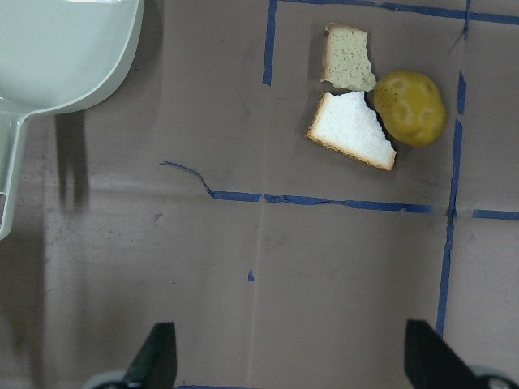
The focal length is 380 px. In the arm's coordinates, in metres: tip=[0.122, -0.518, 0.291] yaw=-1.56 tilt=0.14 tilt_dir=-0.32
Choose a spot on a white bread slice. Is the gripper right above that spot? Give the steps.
White bread slice: pixel (345, 126)
Where the gripper would land: (261, 248)
Error right in the picture ~ 0.101 m
Error up in the picture ~ 0.141 m
Picture right, in the arm's axes = (cos(yaw), sin(yaw)) = (cos(-1.56), sin(-1.56)) = (0.011, -1.000)
Picture up, in the arm's axes = (-sin(yaw), cos(yaw)) = (1.000, 0.011)
Move = error right * picture right + error up * picture up = 0.101 * (0.011, -1.000) + 0.141 * (1.000, 0.011) = (0.142, -0.099) m
Goal = tip + move = (0.122, -0.518) + (0.142, -0.099) = (0.264, -0.617) m
Length of the move = sqrt(0.142**2 + (-0.099)**2) = 0.173 m
Lined up (within 0.02 m)? 0.173 >= 0.02, so no
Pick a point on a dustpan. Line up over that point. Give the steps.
Dustpan: pixel (67, 50)
Where the gripper would land: (261, 248)
Error right in the picture ~ -0.218 m
Error up in the picture ~ 0.236 m
Picture right, in the arm's axes = (cos(yaw), sin(yaw)) = (cos(-1.56), sin(-1.56)) = (0.011, -1.000)
Picture up, in the arm's axes = (-sin(yaw), cos(yaw)) = (1.000, 0.011)
Move = error right * picture right + error up * picture up = -0.218 * (0.011, -1.000) + 0.236 * (1.000, 0.011) = (0.234, 0.221) m
Goal = tip + move = (0.122, -0.518) + (0.234, 0.221) = (0.356, -0.297) m
Length of the move = sqrt(0.234**2 + 0.221**2) = 0.322 m
Lined up before the move (within 0.02 m)? 0.322 >= 0.02, so no
